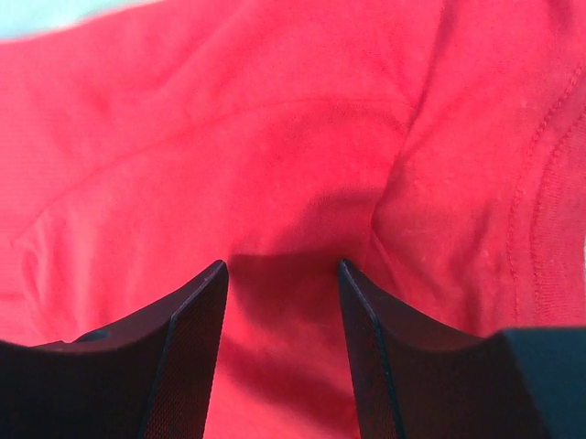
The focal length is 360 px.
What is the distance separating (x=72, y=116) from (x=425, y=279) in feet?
0.572

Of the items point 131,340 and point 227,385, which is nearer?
point 131,340

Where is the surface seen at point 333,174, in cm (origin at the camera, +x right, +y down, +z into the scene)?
(1.5, -1.8, 13.9)

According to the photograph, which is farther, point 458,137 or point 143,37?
point 143,37

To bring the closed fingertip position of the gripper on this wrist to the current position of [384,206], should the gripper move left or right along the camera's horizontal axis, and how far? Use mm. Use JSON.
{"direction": "right", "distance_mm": 40}

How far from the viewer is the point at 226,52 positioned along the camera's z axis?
14.3 cm

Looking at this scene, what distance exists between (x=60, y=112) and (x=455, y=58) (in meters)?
0.174

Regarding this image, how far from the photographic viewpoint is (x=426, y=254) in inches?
5.36

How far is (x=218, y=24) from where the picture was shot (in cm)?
14.4

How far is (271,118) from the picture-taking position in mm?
144

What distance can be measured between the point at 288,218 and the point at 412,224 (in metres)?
0.048

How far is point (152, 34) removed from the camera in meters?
0.152

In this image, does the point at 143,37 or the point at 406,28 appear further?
the point at 143,37

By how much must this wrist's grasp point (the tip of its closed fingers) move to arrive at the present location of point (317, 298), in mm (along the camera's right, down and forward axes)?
(15, 13, 4)

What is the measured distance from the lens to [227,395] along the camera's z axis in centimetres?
16.2

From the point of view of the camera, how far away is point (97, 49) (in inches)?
6.28

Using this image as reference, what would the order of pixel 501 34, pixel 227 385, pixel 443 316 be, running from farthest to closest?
pixel 227 385
pixel 443 316
pixel 501 34

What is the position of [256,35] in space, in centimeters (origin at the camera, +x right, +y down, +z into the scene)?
(-1.5, -7.3, 14.0)

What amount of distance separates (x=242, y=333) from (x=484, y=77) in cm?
13.8

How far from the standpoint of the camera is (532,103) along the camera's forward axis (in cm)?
12.1

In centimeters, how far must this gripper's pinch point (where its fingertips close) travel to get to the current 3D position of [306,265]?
1.1

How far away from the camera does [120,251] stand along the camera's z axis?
171mm

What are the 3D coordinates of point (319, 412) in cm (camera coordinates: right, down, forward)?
(1.0, 8.4, 15.7)

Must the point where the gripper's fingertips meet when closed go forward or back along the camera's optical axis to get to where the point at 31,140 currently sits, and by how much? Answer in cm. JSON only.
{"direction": "forward", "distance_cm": 2.7}

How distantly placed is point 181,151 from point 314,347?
102mm

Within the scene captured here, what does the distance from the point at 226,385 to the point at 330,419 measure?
0.048 meters

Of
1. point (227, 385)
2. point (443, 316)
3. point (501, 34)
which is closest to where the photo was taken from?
point (501, 34)
